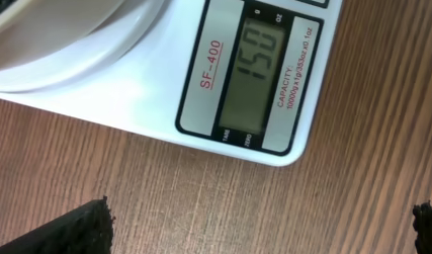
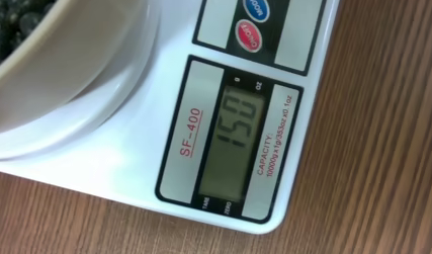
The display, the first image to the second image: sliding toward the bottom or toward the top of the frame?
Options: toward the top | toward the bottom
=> toward the bottom
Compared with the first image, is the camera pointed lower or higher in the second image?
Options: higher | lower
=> higher
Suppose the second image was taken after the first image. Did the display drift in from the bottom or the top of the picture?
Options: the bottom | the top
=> the top
